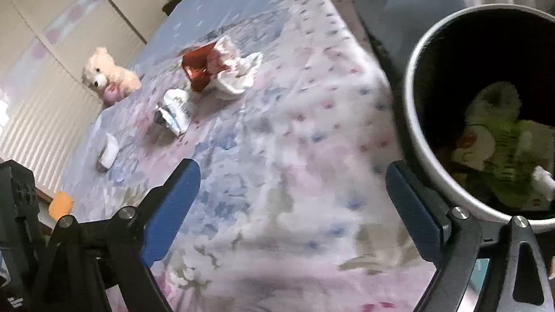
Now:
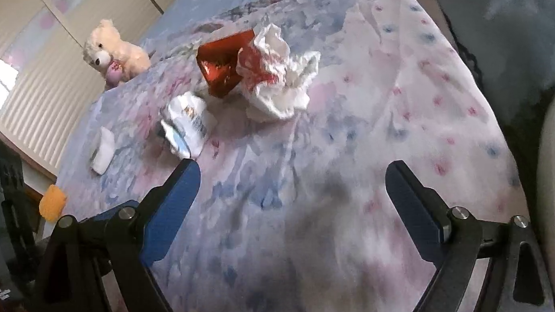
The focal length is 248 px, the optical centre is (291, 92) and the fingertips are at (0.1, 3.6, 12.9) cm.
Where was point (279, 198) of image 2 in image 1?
[235, 140]
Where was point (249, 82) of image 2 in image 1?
[215, 73]
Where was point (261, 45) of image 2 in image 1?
[220, 48]
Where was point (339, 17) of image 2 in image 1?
[279, 28]
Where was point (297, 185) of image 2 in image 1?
[245, 130]
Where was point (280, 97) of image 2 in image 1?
[235, 81]
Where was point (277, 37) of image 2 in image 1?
[230, 42]
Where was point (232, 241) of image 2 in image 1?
[206, 174]
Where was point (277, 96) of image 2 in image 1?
[233, 80]
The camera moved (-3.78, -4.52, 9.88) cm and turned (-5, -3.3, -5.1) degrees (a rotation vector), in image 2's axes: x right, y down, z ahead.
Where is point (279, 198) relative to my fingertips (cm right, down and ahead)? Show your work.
Same point in image 1: (235, 140)
Lens distortion: small
With the camera's turn undone = (235, 140) rotated by (5, 3.3, 5.1) degrees = (247, 113)
Shift in y = 113 - 198 = -85 px
Pixels from centre = 113 - 92 = 21 px
Depth = (focal length × move down - pixels from centre × move ahead) / shift = (248 × (-4.52) - 21 × 9.88) / (-85) = (-1120.96 - 207.48) / (-85) = -1328.44 / (-85) = 15.6 cm
Right of the camera ≈ -0.8 cm
Down from the camera ≈ 7.1 cm
From the fingertips = (right, down, depth) - fingertips = (-0.8, 7.1, 15.6) - (0.1, 3.6, 12.9) = (-0.9, 3.5, 2.7) cm
If I closed now, would that point be between the fingertips? no
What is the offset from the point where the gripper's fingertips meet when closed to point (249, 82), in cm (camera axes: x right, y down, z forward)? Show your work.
Same point in image 1: (215, 73)
Lens distortion: small
With the camera's turn undone = (215, 73) rotated by (5, 3.3, 5.1) degrees = (233, 45)
Shift in y = 45 - 82 = -37 px
Pixels from centre = 45 - 92 = -47 px
Depth = (focal length × move down - pixels from centre × move ahead) / shift = (248 × (-4.52) - (-47) × 9.88) / (-37) = (-1120.96 - (-464.36)) / (-37) = -656.6 / (-37) = 17.7 cm
Right of the camera = (x - centre x) × depth / focal length = (249 - 291) × 17.7 / 248 = -3.0 cm
Down from the camera = (y - centre y) × depth / focal length = (82 - 92) × 17.7 / 248 = -0.7 cm
From the fingertips = (right, down, depth) - fingertips = (-3.0, -0.7, 17.7) - (0.1, 3.6, 12.9) = (-3.1, -4.3, 4.8) cm
If I closed now, would that point be between the fingertips? no
